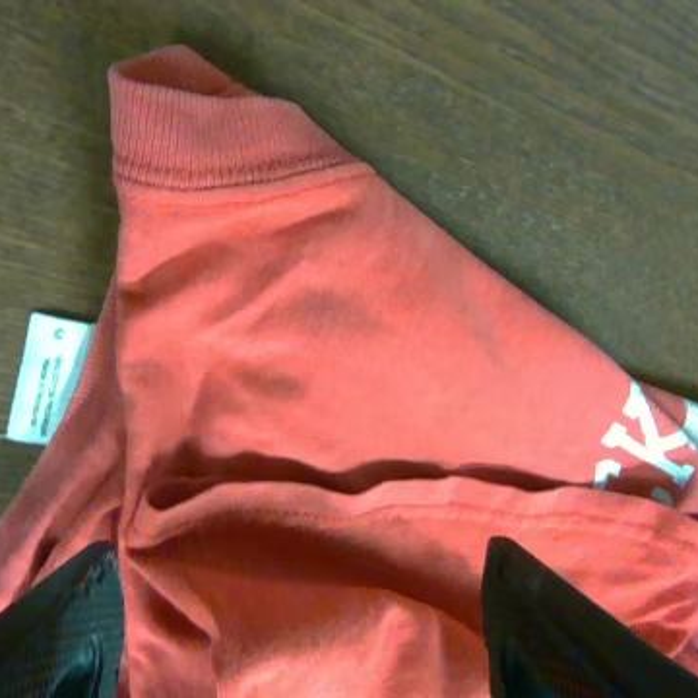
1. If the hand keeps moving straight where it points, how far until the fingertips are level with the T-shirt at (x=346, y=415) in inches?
Approx. 3.0 inches.
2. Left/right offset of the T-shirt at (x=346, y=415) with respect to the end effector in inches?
Right 0.4 inches.
